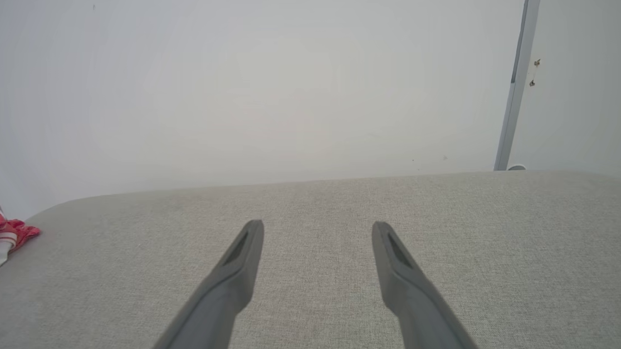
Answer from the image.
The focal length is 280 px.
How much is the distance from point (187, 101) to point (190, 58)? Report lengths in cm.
Straight line: 9 centimetres.

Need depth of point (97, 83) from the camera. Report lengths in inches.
The camera is 24 inches from point (97, 83).

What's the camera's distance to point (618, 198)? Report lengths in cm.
It's about 31 centimetres away.

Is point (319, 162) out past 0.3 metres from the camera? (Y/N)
Y

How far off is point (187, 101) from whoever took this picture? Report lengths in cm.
Close to 59 centimetres.

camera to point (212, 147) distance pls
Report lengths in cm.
It's roughly 63 centimetres from the lens.

